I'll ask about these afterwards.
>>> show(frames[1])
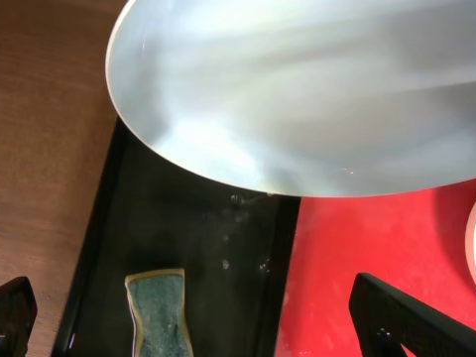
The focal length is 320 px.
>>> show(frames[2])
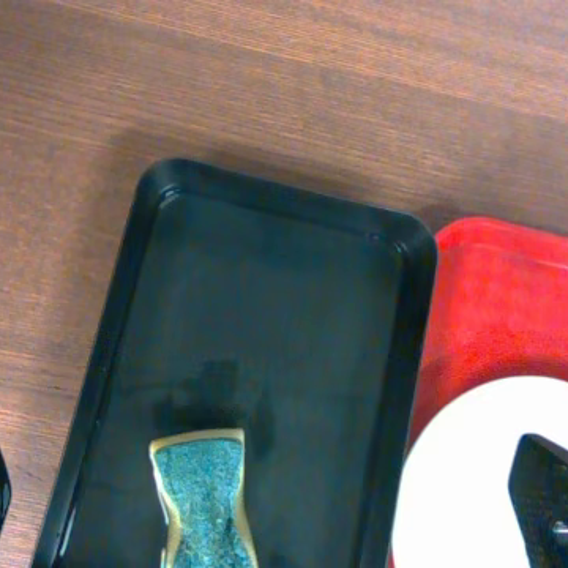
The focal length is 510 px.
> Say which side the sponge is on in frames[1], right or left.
Left
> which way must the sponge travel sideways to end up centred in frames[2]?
Right
